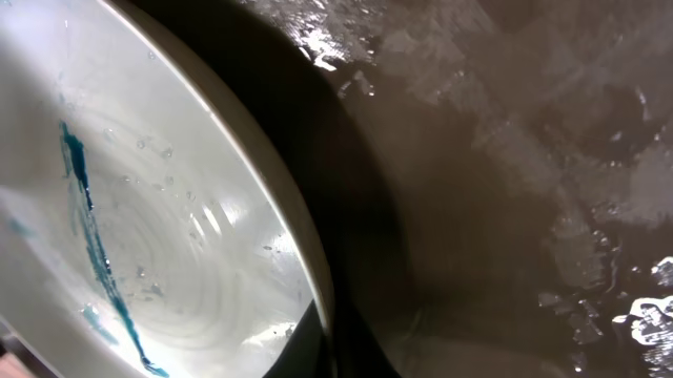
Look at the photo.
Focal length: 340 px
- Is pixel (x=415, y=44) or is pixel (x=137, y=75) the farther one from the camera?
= pixel (x=137, y=75)
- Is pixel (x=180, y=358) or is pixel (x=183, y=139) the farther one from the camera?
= pixel (x=180, y=358)
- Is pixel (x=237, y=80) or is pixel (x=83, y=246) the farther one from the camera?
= pixel (x=83, y=246)
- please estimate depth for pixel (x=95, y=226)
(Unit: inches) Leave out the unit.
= 5.5
